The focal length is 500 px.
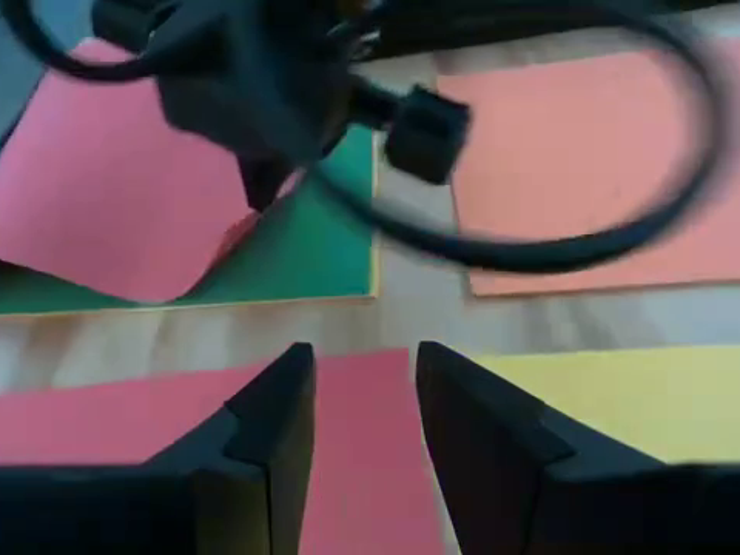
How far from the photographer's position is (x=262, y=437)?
0.205ft

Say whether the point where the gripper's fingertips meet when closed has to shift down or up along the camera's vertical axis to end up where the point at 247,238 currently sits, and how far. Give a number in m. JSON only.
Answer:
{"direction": "up", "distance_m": 0.046}

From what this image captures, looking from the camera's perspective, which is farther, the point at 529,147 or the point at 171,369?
the point at 529,147

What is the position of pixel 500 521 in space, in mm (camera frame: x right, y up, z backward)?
(18, -34, -70)

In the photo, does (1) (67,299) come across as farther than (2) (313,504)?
Yes

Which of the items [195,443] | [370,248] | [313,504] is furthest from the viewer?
[370,248]

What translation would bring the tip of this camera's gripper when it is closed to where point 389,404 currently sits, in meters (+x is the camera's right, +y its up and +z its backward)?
(0.008, -0.041, -0.133)

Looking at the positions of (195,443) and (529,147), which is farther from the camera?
(529,147)

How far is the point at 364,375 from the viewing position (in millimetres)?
254

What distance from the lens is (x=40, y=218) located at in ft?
1.136

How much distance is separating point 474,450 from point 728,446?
19.5cm

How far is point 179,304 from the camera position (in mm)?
297

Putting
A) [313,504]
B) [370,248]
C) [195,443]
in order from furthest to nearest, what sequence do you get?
[370,248] → [313,504] → [195,443]

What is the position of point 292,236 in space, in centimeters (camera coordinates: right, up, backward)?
(-5.1, 2.7, -32.4)

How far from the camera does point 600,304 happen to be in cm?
26.7

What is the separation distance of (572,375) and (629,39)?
0.329 m

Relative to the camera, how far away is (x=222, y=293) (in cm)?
29.8

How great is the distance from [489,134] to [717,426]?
0.228 metres

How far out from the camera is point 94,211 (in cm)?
35.8

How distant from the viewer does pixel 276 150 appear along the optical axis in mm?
185

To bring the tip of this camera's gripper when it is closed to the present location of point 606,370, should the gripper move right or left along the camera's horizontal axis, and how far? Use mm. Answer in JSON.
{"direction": "right", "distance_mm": 110}

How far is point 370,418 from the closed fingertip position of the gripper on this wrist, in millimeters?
137

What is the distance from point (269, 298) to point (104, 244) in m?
0.141

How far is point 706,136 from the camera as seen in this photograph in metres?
0.340

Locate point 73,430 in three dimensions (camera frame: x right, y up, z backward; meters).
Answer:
(-0.156, -0.081, -0.247)

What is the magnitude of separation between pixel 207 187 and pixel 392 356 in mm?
204
